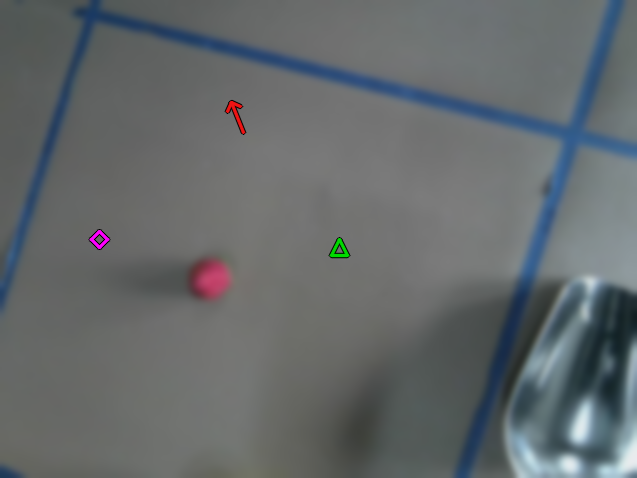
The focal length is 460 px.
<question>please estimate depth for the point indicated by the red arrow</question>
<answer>about 14.7 inches</answer>
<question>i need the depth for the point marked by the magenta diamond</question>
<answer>about 15.3 inches</answer>
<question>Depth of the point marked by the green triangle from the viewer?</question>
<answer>about 13.9 inches</answer>
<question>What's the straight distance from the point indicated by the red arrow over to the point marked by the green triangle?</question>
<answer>about 5.8 inches</answer>
